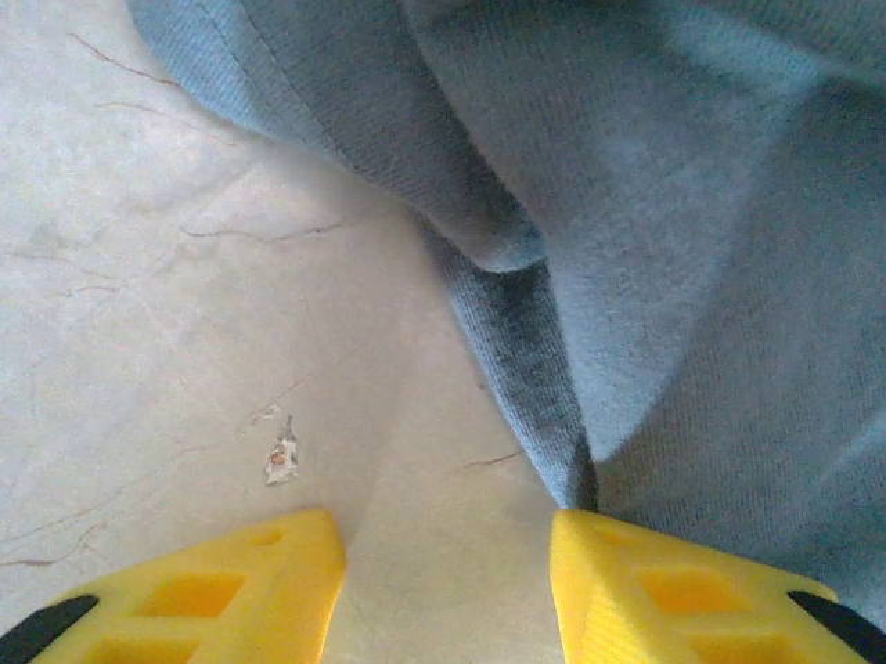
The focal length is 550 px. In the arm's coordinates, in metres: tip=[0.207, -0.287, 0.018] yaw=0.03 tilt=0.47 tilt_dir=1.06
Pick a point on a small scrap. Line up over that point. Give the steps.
Small scrap: pixel (283, 454)
Where the gripper would land: (435, 533)
Offset right in the picture ≈ -0.026 m
Offset up in the picture ≈ 0.016 m
Picture right, in the arm's axes = (cos(yaw), sin(yaw)) = (cos(0.03), sin(0.03)) = (1.000, 0.030)
Picture up, in the arm's axes = (-sin(yaw), cos(yaw)) = (-0.030, 1.000)
Move = offset right × picture right + offset up × picture up = -0.026 × (1.000, 0.030) + 0.016 × (-0.030, 1.000) = (-0.026, 0.015) m
Goal = tip + move = (0.207, -0.287) + (-0.026, 0.015) = (0.181, -0.272) m
Length of the move = √((-0.026)² + 0.015²) = 0.030 m
Lined up already (within 0.02 m)? 0.030 ≥ 0.02, so no
